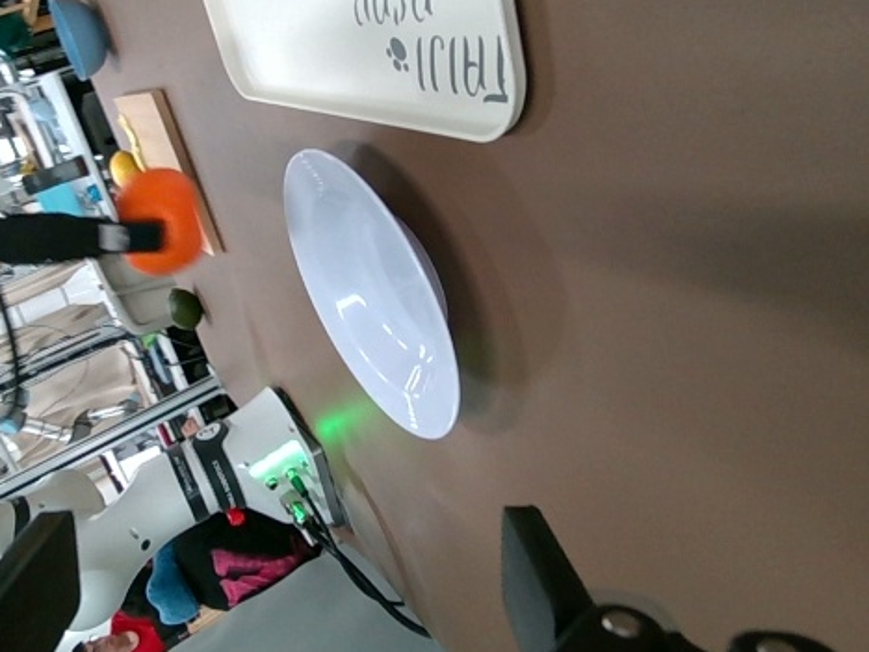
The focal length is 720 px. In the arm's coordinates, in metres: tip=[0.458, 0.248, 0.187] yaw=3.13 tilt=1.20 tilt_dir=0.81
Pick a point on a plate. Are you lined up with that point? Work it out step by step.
Plate: at (372, 290)
Spot straight below the gripper: (808, 219)
Error right in the image ≈ -0.220 m
Error up in the image ≈ -0.273 m
Image right, in the arm's axes = (cos(yaw), sin(yaw)) = (cos(3.13), sin(3.13)) = (-1.000, 0.012)
Image up, in the arm's axes = (-sin(yaw), cos(yaw)) = (-0.012, -1.000)
Move = error right × image right + error up × image up = -0.220 × (-1.000, 0.012) + (-0.273) × (-0.012, -1.000) = (0.223, 0.270) m
Target = tip + move = (0.458, 0.248) + (0.223, 0.270) = (0.681, 0.518) m
Distance to move = √(0.223² + 0.270²) = 0.350 m
Lined up (within 0.02 m)? 0.350 ≥ 0.02, so no
